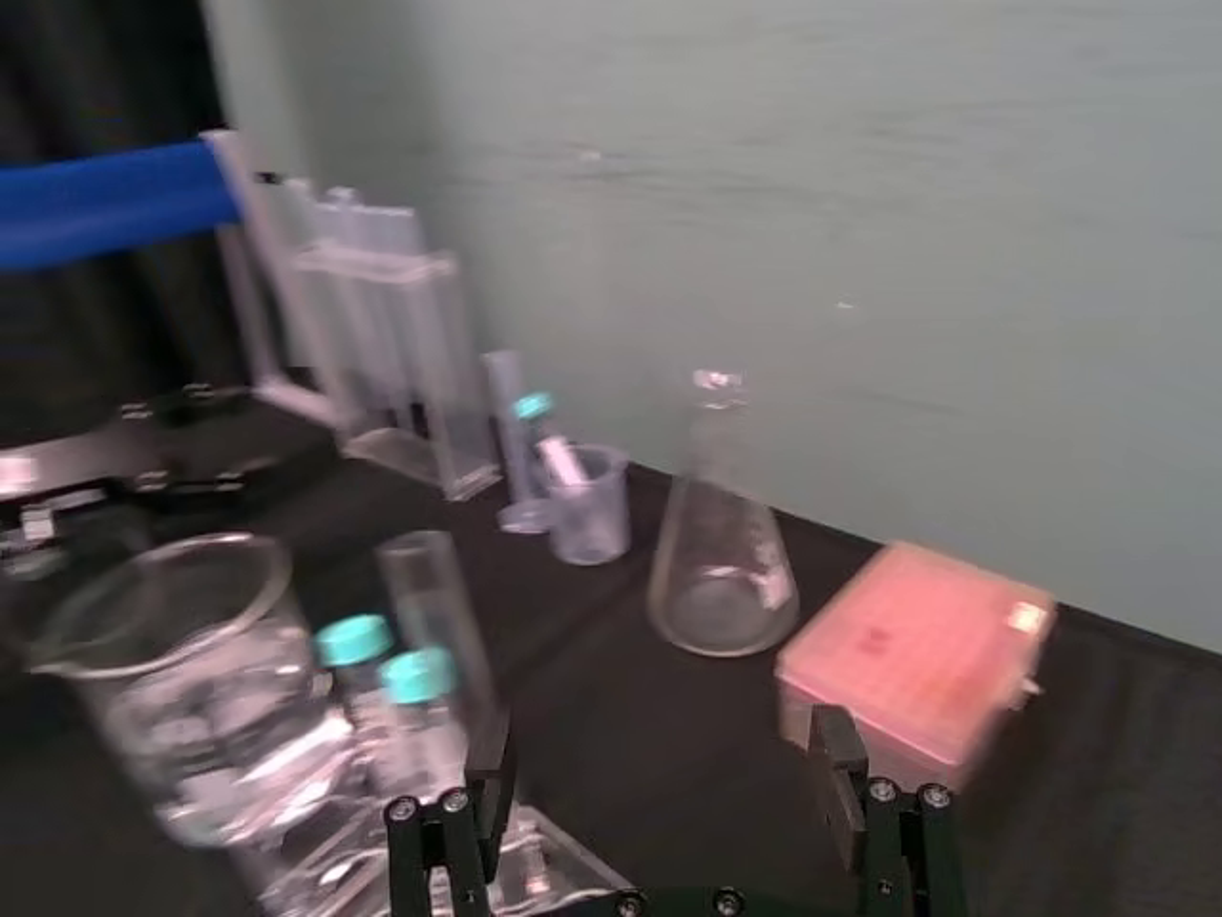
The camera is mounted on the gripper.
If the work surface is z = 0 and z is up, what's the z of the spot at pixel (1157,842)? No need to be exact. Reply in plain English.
Its height is 0 cm.
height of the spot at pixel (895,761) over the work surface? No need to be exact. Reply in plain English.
It's 3 cm up.
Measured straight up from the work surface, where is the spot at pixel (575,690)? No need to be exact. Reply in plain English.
It's 0 cm up.
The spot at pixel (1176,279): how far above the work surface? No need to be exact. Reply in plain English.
Its height is 12 cm.
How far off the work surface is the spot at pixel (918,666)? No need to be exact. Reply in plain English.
It's 5 cm up.
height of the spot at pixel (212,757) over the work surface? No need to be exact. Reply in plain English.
Its height is 7 cm.
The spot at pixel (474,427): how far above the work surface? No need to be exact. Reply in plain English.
It's 5 cm up.
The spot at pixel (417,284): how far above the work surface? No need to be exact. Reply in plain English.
It's 17 cm up.
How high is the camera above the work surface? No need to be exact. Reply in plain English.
The camera is at 31 cm.
